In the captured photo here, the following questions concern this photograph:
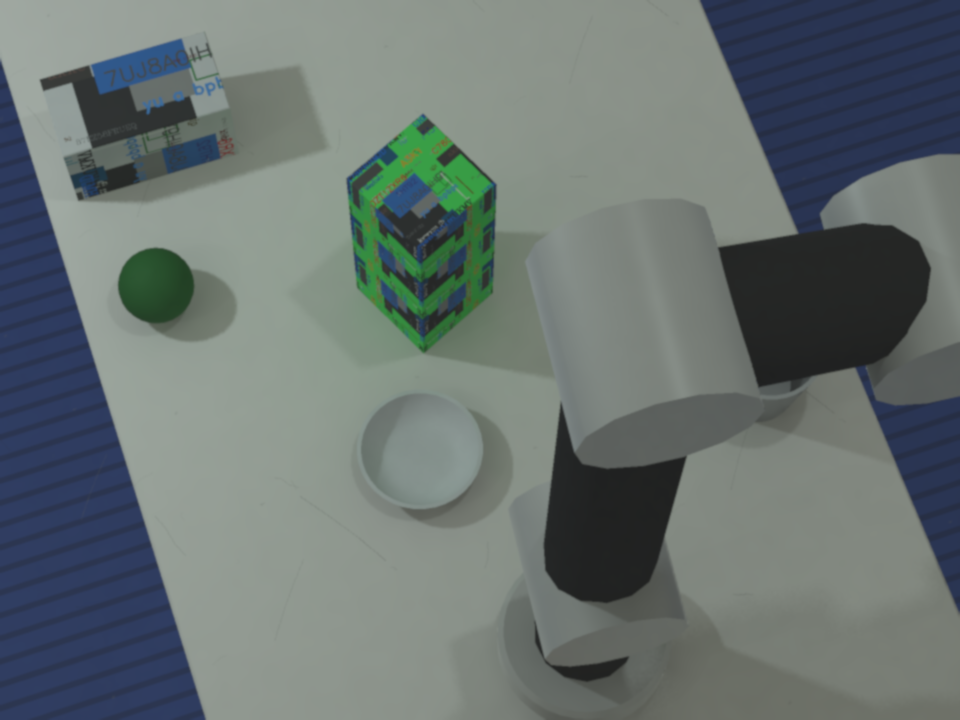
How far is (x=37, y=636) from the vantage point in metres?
2.417

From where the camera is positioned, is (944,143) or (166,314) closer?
(166,314)

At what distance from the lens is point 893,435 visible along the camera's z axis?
8.191 feet

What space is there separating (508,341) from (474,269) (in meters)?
0.086

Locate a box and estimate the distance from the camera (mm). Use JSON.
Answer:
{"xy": [423, 232], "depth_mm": 1661}

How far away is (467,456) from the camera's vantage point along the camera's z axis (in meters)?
1.801

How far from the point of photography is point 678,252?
1.168 metres

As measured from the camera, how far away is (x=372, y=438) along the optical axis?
5.917ft

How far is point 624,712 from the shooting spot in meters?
1.723

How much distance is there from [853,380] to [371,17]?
1.531 ft

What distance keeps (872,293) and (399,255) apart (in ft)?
1.768

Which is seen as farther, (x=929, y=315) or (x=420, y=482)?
(x=420, y=482)

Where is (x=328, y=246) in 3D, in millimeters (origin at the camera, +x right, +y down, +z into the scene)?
(-113, -85, 1869)

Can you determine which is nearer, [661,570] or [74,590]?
[661,570]

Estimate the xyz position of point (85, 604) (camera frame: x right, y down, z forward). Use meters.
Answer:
(-0.384, 0.238, 2.428)

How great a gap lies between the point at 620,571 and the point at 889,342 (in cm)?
28.2

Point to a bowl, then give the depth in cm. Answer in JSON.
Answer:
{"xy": [419, 449], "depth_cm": 180.9}

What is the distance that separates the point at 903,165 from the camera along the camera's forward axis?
126.7cm

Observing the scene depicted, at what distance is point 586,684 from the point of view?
5.635 feet
